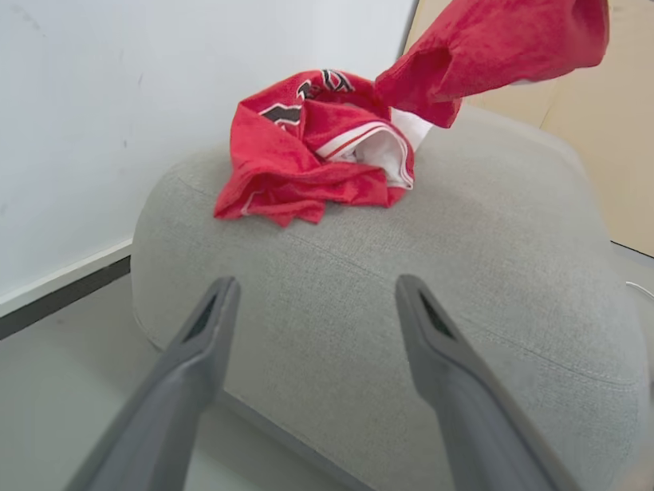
Operator: Answer this for the image: point column 378, row 51 closer to the camera than point column 594, row 284? Yes or no?
Robot: No
Operator: Depth check: which is nearer the camera, point column 313, row 330 or point column 421, row 307?
Robot: point column 421, row 307
Operator: distance camera point column 462, row 173
Give it in inches.
Robot: 20.0
Operator: Checking: how far is point column 612, row 372 from my camera right now? Give it in inches.
Robot: 12.6
Operator: Find the distance between point column 304, row 17 and the camera. Give it in inches.
Robot: 35.1
Operator: I'm wondering how far point column 462, row 173 is from point column 612, row 372. Give it in inches.
Robot: 11.0
Operator: So how far is point column 421, row 307 from point column 304, row 17? Give it in inches.
Robot: 37.9
